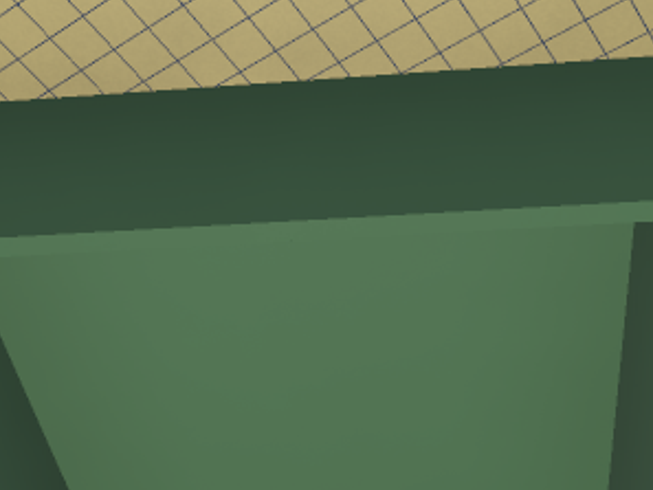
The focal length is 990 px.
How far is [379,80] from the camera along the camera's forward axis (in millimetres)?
185

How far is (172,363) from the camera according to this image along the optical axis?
239 millimetres

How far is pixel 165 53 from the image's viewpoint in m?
0.19

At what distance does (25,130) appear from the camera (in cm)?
18.6

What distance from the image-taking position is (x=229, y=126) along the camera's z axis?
0.588ft

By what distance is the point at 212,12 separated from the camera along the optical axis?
0.18 m

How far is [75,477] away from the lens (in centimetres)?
27.1
